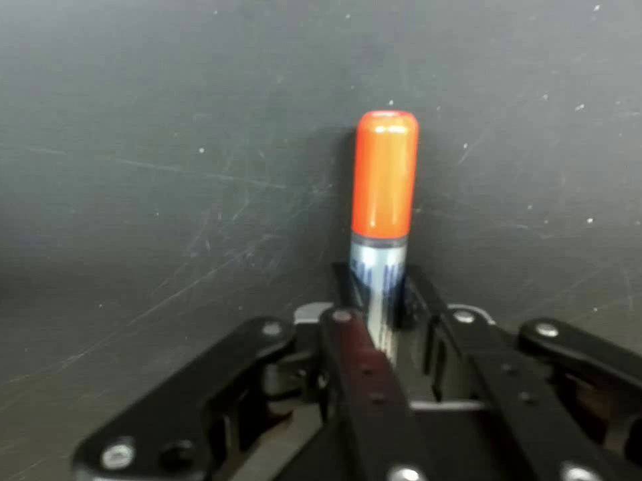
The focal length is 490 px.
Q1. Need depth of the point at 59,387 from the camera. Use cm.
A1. About 19.5cm from the camera.

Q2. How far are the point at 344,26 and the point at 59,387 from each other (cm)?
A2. Around 17.6cm.

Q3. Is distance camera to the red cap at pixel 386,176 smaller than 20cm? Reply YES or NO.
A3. YES

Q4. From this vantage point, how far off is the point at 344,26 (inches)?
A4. 6.1in, roughly.

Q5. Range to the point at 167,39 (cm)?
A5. 15.4cm from the camera.

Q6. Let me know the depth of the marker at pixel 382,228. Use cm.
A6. That's 15.2cm.

